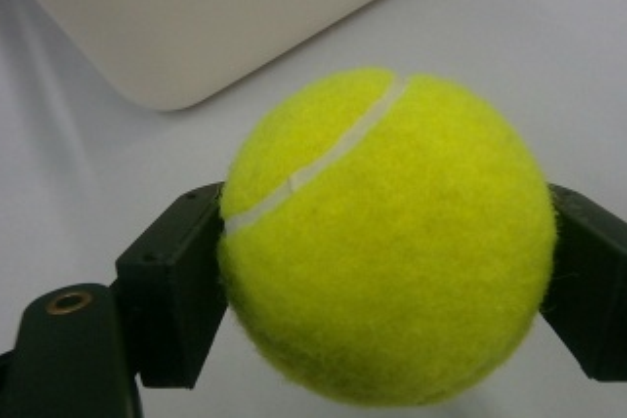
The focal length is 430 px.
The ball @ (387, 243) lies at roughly 7 centimetres from the camera.
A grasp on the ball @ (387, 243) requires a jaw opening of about 6 centimetres.
